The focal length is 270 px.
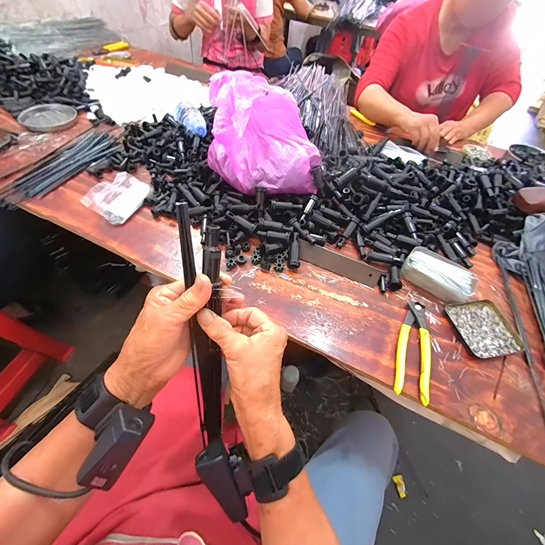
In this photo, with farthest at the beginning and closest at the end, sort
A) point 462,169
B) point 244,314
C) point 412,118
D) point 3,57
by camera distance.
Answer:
point 3,57 > point 412,118 > point 462,169 > point 244,314

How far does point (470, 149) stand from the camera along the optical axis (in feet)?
2.571

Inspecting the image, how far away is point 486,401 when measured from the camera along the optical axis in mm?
382

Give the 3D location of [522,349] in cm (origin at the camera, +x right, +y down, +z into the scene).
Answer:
(39.6, 12.2, 42.0)

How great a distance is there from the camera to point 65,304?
3.645 feet

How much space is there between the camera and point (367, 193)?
22.16 inches

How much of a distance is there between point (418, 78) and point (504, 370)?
3.059 feet

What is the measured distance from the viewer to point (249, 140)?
1.748 ft

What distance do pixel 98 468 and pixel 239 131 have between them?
0.502 metres

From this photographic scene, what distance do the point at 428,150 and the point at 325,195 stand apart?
40.0 cm

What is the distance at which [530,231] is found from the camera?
51.8 centimetres

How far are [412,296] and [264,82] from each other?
0.494m

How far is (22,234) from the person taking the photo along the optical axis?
77.9cm

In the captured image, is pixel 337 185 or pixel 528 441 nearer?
pixel 528 441

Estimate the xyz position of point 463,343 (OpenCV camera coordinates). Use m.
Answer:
(0.310, 0.115, 0.431)

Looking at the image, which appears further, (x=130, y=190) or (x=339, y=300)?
(x=130, y=190)

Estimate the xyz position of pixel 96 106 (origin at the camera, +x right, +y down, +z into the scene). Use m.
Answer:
(-0.522, -0.492, 0.786)

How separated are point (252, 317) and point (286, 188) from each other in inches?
12.62

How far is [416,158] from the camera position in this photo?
0.699 meters

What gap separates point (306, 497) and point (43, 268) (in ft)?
4.324

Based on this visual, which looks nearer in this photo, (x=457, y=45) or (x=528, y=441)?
(x=528, y=441)

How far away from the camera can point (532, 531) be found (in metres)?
0.858

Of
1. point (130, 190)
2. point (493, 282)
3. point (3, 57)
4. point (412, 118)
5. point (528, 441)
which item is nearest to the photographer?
point (528, 441)
